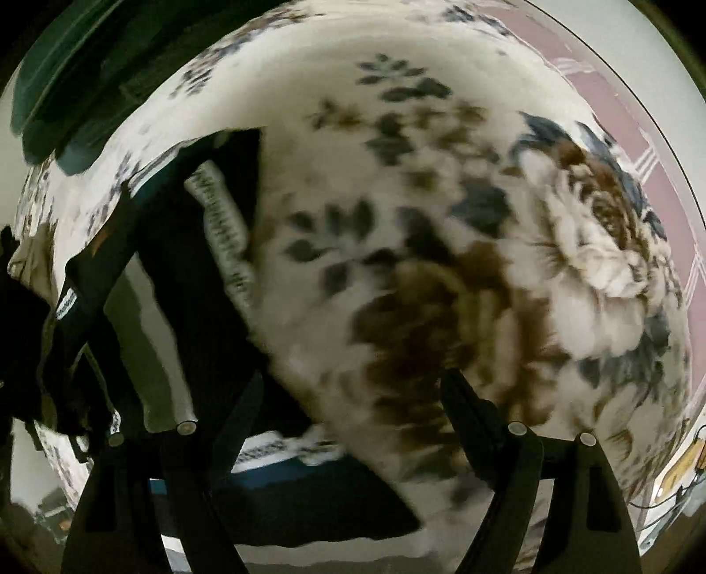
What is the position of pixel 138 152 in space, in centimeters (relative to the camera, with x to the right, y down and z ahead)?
(-25.5, -17.6, 21.5)

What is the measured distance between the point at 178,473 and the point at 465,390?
9.4 centimetres

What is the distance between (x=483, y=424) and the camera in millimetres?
71

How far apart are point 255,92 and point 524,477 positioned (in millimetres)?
298

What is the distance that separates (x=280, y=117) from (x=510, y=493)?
0.818 feet

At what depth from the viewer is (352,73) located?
169 millimetres

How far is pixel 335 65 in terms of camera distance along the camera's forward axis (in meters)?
0.17

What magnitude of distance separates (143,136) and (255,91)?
170 millimetres

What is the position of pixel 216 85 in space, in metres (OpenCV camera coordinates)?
(-0.140, -0.222, 0.193)

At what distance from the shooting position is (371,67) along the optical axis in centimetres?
16.7

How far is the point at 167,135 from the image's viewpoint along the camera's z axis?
20.4 centimetres

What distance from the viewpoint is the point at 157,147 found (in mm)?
206

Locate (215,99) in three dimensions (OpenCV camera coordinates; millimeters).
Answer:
(-136, -200, 193)

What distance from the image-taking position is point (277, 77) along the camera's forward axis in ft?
0.59

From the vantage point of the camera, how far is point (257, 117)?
0.597 ft

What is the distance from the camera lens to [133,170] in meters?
0.21
